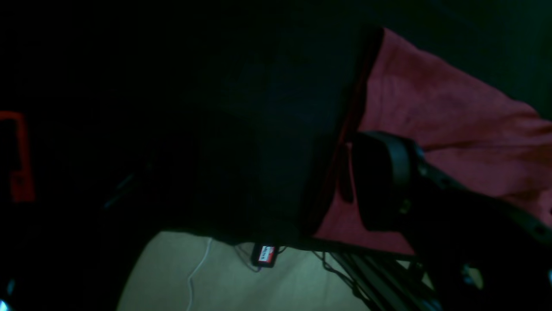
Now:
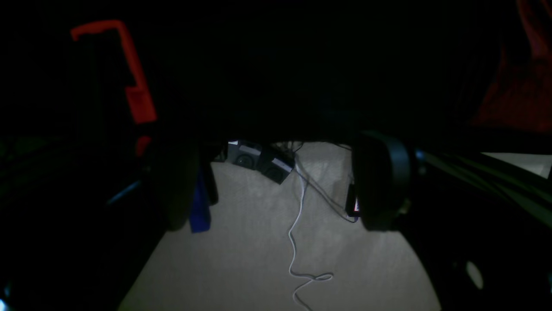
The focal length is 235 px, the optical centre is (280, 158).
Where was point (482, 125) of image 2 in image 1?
[326, 239]
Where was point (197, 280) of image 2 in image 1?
out of view
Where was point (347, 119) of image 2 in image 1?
[227, 223]
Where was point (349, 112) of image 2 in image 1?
[230, 218]
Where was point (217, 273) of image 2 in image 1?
out of view
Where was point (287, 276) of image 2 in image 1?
out of view
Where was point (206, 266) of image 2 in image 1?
out of view
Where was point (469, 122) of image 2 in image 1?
[317, 236]
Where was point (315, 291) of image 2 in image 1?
out of view
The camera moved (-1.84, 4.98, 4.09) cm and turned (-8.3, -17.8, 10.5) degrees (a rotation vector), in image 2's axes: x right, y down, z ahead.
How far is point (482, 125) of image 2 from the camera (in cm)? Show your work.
In image 1: (326, 239)
Lens distortion: small
With the camera's turn undone = (326, 239) rotated by (8.3, 17.8, -10.5) degrees = (419, 193)
Disparity in y = 193 − 125 = 68 px
Pixels from centre = 193 − 158 = 35 px
Depth = (focal length × move down − pixels from centre × move ahead) / disparity = (235 × 4.98 − 35 × 4.09) / 68 = (1170.3 − 143.15) / 68 = 1027.15 / 68 = 15.1 cm
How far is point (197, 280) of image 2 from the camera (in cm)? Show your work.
In image 1: out of view, so can't triangulate
Estimated depth ≈ 20.6 cm
